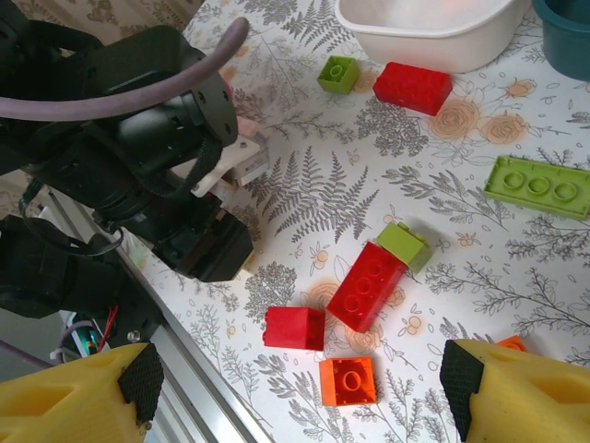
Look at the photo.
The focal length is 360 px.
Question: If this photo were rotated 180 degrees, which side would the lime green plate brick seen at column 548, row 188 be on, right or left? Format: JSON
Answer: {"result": "left"}

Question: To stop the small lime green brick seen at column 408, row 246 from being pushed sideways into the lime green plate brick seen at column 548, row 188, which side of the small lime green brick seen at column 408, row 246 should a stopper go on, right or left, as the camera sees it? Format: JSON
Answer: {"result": "right"}

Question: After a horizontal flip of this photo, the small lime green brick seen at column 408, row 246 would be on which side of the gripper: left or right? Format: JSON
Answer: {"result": "left"}

